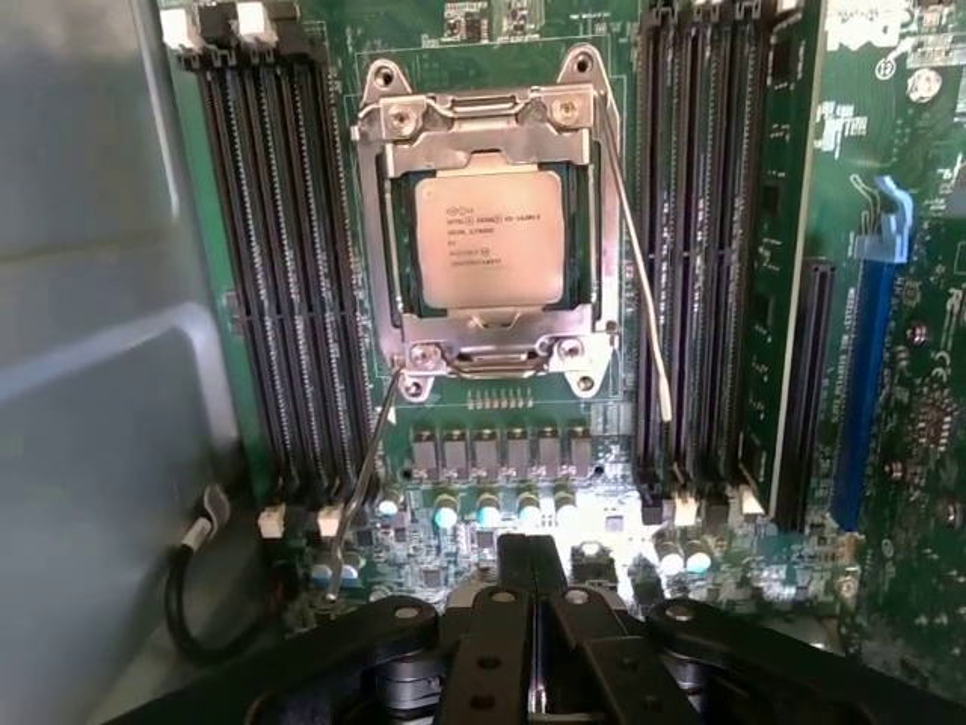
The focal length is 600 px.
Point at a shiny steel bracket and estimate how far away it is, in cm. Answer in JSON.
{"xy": [488, 129], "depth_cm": 16.6}
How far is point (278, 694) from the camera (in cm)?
7.7
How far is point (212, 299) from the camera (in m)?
0.19
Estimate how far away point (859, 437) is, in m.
0.19
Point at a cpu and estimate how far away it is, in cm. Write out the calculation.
Pixel: (491, 236)
Edges: (417, 244), (565, 236)
Size in the image = √((565 − 417)² + (244 − 236)²) = 148 px
True size ≈ 4.3 cm
Depth = focal length × true size / size in the image = 600 × 4.3 / 148 = 17.4 cm
